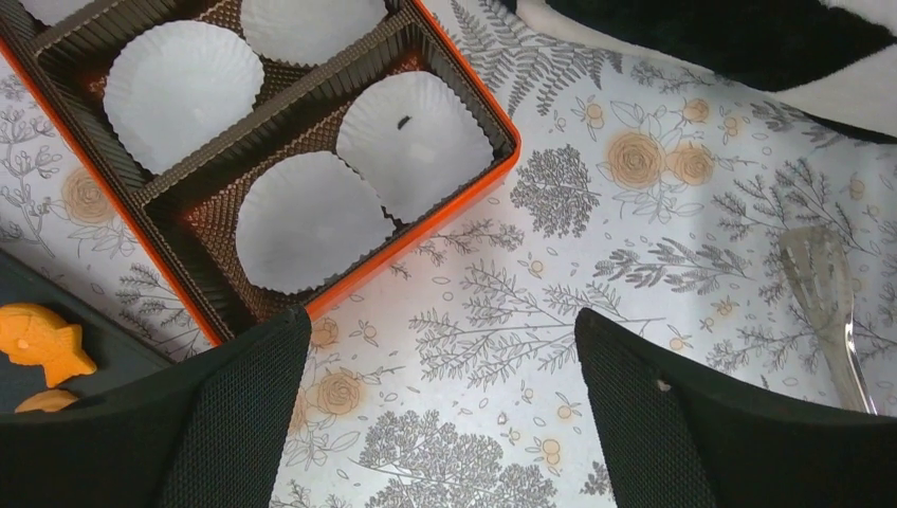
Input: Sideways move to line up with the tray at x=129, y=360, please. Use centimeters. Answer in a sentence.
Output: Laterally, the tray at x=129, y=360 lies away from the gripper tips by 20.1 centimeters left.
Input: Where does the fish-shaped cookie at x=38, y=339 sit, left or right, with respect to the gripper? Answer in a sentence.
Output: The side of the gripper that the fish-shaped cookie at x=38, y=339 is on is the left.
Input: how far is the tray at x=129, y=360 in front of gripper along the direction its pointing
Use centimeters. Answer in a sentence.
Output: Along the tool axis, the tray at x=129, y=360 sits beyond the tool tip by 5.2 centimeters.
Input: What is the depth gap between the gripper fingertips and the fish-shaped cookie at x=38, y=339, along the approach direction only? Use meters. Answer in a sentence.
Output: For the fingertips to be even with the fish-shaped cookie at x=38, y=339, the arm must advance 0.053 meters.
